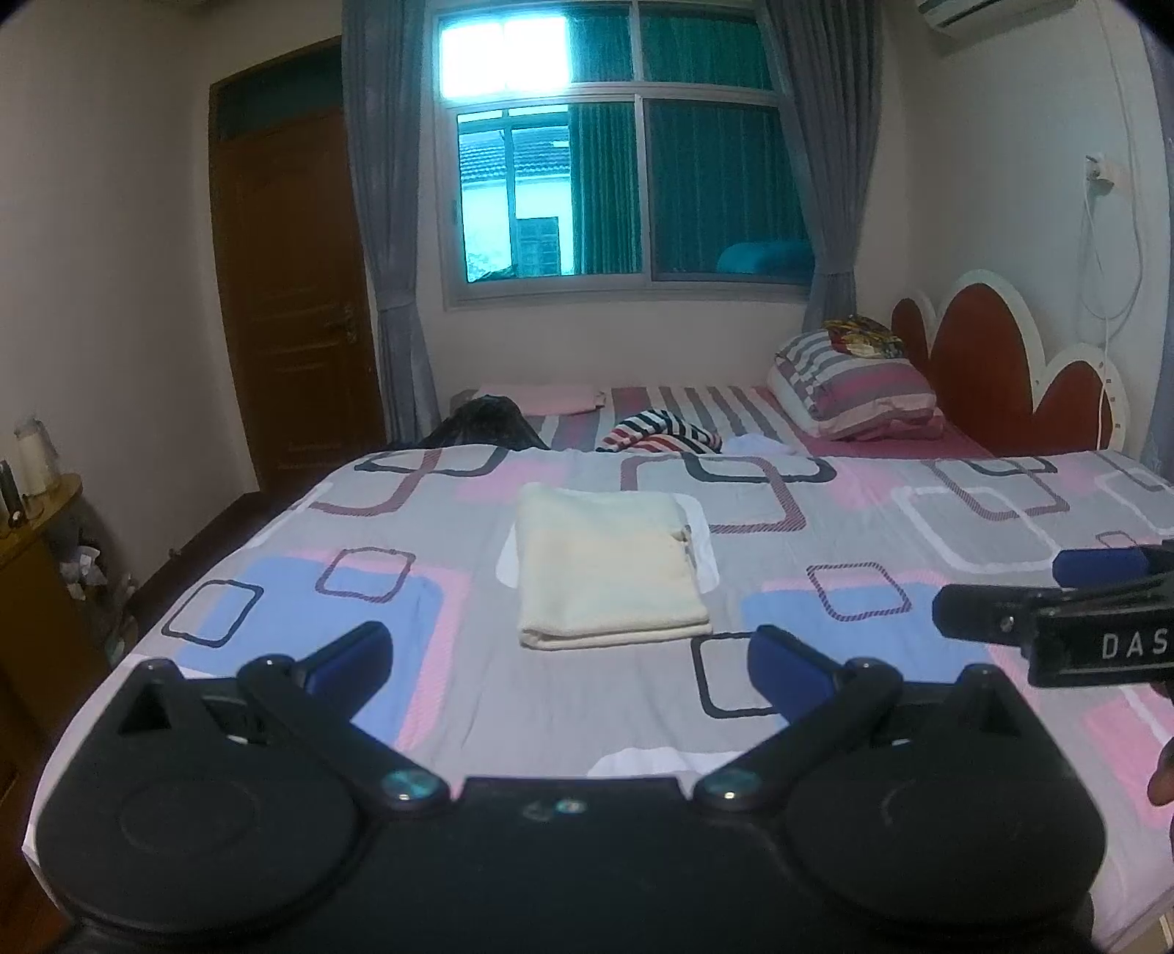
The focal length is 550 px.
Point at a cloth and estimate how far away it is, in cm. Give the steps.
Pixel: (605, 569)
Endpoints: (516, 567), (714, 556)
Span in the image = √((714 − 516)² + (567 − 556)²) = 198 px
Physical span ≈ 22.9 cm
Distance = focal length × physical span ÷ span in the image = 550 × 22.9 ÷ 198 = 63.6 cm
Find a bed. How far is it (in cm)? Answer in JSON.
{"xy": [917, 529], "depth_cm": 64.8}
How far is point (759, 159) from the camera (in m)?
1.97
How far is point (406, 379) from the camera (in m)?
2.23
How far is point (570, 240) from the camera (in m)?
2.23
